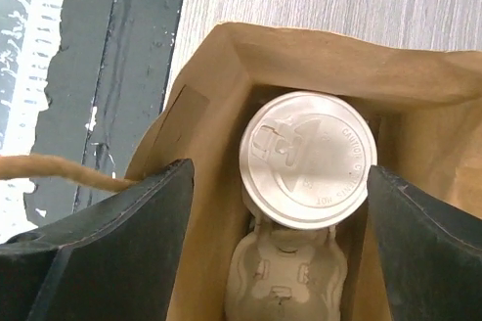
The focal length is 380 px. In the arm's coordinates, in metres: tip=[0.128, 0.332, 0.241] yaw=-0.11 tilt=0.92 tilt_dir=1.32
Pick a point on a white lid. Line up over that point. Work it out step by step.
White lid: pixel (307, 156)
Spot straight below the gripper: (255, 160)
Error right in the image ≈ 0.032 m
Error up in the image ≈ 0.004 m
Image right, in the arm's axes = (cos(yaw), sin(yaw)) = (cos(-0.11), sin(-0.11)) = (0.994, -0.110)
Image up, in the arm's axes = (-sin(yaw), cos(yaw)) = (0.110, 0.994)
Move = error right * image right + error up * image up = 0.032 * (0.994, -0.110) + 0.004 * (0.110, 0.994) = (0.032, 0.000) m
Goal = tip + move = (0.128, 0.332) + (0.032, 0.000) = (0.160, 0.332) m
Distance to move = sqrt(0.032^2 + 0.000^2) = 0.032 m
Lined up before moving (within 0.02 m)? 0.032 >= 0.02, so no
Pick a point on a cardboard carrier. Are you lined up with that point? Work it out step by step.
Cardboard carrier: pixel (451, 114)
Spot straight below the gripper: (255, 160)
Error right in the image ≈ 0.085 m
Error up in the image ≈ 0.025 m
Image right, in the arm's axes = (cos(yaw), sin(yaw)) = (cos(-0.11), sin(-0.11)) = (0.994, -0.110)
Image up, in the arm's axes = (-sin(yaw), cos(yaw)) = (0.110, 0.994)
Move = error right * image right + error up * image up = 0.085 * (0.994, -0.110) + 0.025 * (0.110, 0.994) = (0.087, 0.015) m
Goal = tip + move = (0.128, 0.332) + (0.087, 0.015) = (0.215, 0.347) m
Distance to move = sqrt(0.087^2 + 0.015^2) = 0.088 m
Lined up (within 0.02 m)? 0.088 >= 0.02, so no
